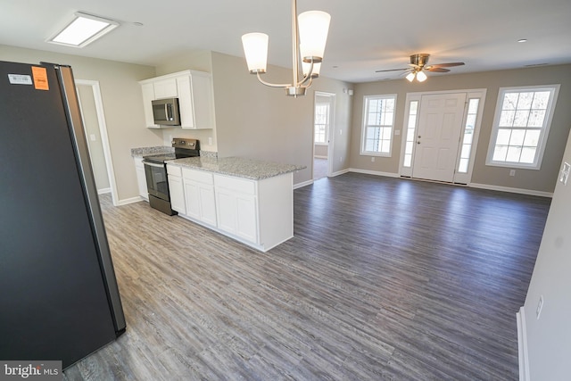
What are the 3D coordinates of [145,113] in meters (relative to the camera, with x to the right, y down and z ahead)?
(-2.62, -1.44, 4.82)

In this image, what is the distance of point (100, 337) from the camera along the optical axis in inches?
70.8

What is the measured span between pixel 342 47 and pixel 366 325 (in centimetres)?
352

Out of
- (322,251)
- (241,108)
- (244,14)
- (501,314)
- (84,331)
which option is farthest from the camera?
(241,108)

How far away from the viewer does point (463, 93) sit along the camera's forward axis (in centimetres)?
584

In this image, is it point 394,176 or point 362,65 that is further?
point 394,176

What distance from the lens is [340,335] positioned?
1919 mm

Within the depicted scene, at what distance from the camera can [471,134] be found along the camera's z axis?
5926 millimetres

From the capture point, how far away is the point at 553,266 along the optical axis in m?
1.53

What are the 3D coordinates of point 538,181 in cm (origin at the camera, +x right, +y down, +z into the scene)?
(528, -19, 536)

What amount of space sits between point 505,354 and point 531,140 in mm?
5523

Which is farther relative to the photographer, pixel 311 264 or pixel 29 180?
pixel 311 264

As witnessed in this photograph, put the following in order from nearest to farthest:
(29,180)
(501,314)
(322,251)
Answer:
(29,180), (501,314), (322,251)

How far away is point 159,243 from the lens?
3359 mm

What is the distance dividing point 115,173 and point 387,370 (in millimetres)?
5065

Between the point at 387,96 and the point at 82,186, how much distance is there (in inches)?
279

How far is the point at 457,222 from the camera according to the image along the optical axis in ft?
13.1

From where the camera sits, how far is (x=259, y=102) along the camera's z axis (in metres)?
4.70

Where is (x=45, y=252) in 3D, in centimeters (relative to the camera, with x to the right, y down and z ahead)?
(-139, 36, 148)

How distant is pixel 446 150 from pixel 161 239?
6.48 meters

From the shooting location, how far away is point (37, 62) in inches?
150

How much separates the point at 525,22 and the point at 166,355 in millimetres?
4539
